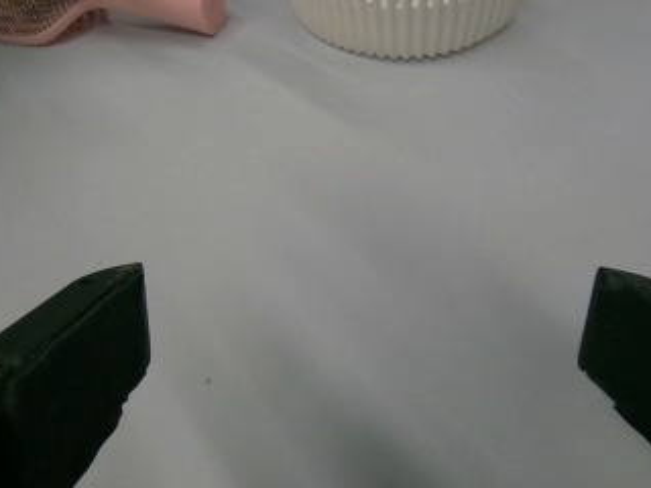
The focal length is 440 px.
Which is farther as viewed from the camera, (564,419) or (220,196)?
(220,196)

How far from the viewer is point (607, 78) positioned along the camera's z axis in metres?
0.223

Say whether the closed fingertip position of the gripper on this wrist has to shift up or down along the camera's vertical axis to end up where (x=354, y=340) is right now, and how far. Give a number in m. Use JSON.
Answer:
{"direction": "down", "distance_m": 0.029}

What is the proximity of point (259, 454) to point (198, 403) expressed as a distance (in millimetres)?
29

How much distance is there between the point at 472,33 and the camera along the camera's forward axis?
0.241m

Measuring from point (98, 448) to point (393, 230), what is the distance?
0.453 ft

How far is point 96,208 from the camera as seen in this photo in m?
0.219

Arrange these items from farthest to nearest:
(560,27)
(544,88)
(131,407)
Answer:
(560,27)
(544,88)
(131,407)

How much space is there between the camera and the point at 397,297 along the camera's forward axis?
0.169 meters

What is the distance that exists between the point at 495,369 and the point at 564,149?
0.366 ft

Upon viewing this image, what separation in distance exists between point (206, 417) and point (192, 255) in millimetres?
72

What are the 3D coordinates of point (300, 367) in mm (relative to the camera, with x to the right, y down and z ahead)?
(-9, 44, 158)

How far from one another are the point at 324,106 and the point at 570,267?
0.145m

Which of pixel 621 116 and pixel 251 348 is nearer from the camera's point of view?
pixel 251 348

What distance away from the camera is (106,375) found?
0.075 metres

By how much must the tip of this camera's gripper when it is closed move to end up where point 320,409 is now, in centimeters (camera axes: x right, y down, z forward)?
(-0.9, 4.9, 3.6)

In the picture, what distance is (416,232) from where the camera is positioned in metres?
0.185

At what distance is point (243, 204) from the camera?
0.207m

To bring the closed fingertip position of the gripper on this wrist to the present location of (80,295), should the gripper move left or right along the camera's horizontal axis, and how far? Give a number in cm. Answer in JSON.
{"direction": "left", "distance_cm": 4.9}

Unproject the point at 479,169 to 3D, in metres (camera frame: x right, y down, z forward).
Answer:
(0.069, -0.033, 0.200)

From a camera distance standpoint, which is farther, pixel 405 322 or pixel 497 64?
pixel 497 64

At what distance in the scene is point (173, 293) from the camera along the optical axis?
0.183 metres

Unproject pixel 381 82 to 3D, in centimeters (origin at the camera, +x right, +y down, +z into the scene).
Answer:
(3.1, -9.0, 24.6)

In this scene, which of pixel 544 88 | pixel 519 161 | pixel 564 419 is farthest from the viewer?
pixel 544 88

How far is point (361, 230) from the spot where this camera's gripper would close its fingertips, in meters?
0.078

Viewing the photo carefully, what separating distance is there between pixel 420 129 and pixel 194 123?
0.125 metres

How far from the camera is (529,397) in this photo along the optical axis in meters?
0.142
